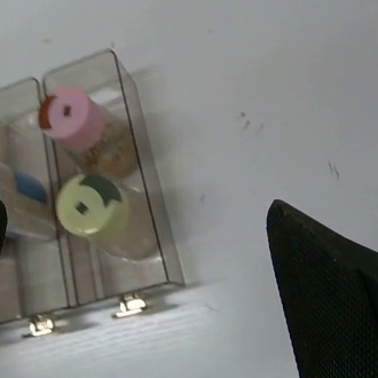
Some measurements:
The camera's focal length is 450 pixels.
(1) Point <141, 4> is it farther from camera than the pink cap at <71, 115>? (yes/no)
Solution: yes
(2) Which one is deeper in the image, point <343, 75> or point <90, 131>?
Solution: point <343, 75>
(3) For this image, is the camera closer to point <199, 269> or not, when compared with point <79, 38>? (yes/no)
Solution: yes
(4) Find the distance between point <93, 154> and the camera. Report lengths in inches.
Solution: 15.1 in
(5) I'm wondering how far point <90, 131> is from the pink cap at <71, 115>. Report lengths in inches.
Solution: 0.7 in
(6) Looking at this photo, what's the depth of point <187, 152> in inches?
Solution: 17.3 in
